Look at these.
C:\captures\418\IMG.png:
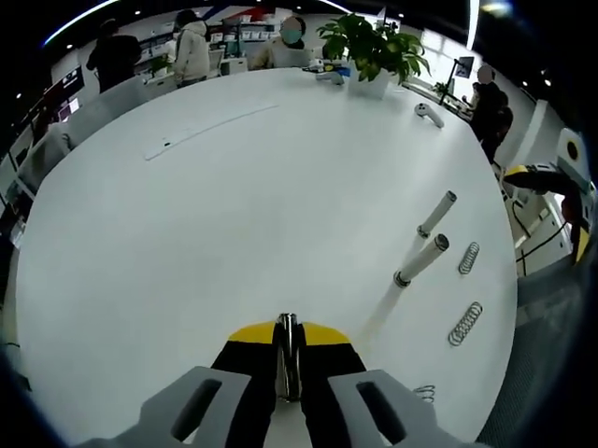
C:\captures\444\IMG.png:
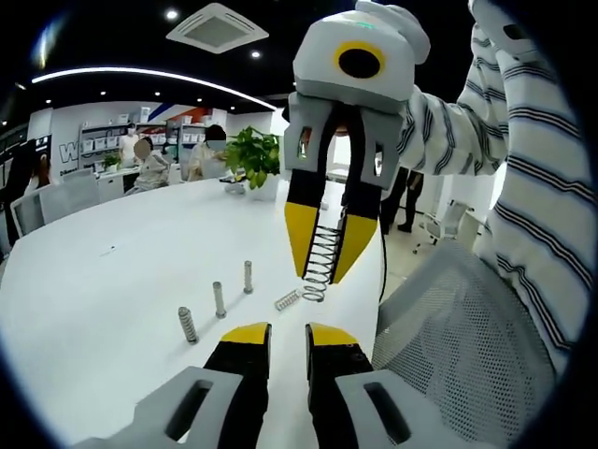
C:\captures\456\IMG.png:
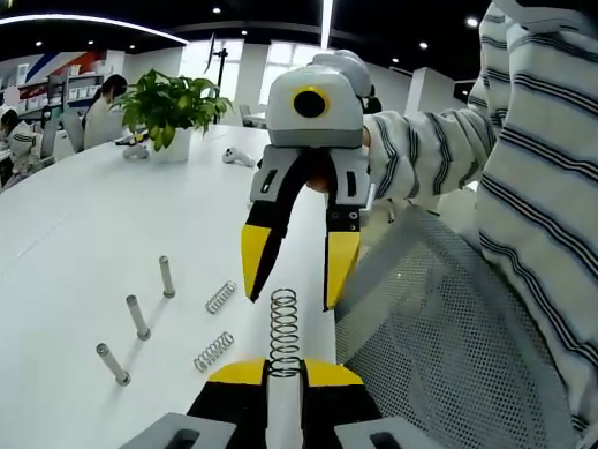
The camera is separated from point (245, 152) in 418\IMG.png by 24 cm.
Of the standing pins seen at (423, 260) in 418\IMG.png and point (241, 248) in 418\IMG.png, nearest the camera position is the standing pins seen at (423, 260) in 418\IMG.png.
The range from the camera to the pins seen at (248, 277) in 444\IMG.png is 30 cm.
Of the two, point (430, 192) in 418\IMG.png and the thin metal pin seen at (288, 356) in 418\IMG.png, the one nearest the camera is the thin metal pin seen at (288, 356) in 418\IMG.png.
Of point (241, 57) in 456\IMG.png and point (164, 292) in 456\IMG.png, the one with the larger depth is point (241, 57) in 456\IMG.png.
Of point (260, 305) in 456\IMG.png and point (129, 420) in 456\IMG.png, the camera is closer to point (129, 420) in 456\IMG.png.
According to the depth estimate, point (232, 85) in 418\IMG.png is 53 cm from the camera.
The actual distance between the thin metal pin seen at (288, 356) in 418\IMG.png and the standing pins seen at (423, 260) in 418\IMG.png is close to 11 cm.
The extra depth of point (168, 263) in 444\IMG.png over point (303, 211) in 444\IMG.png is 23 cm.
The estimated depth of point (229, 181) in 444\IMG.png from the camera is 123 cm.
